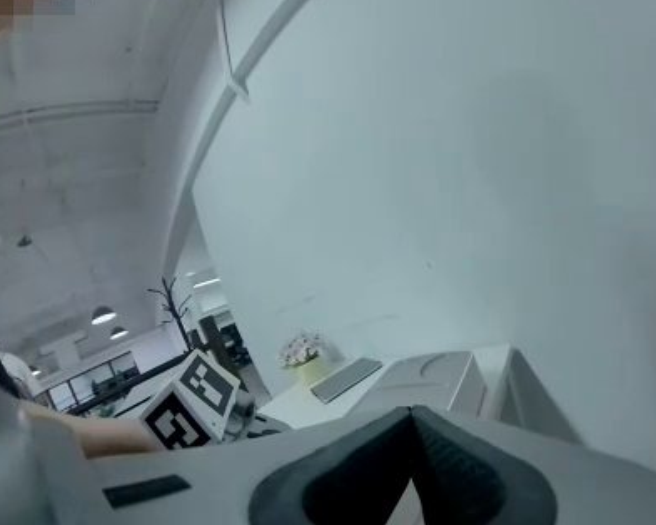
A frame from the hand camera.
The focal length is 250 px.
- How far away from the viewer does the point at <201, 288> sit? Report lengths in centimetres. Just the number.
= 542.2
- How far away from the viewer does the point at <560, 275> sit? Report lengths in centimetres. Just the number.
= 37.9
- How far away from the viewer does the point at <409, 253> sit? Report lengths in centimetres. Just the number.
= 66.4
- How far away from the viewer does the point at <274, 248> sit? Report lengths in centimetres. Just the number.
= 117.3
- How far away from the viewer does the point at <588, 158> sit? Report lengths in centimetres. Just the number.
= 29.7
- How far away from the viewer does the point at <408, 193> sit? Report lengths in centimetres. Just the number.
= 62.8
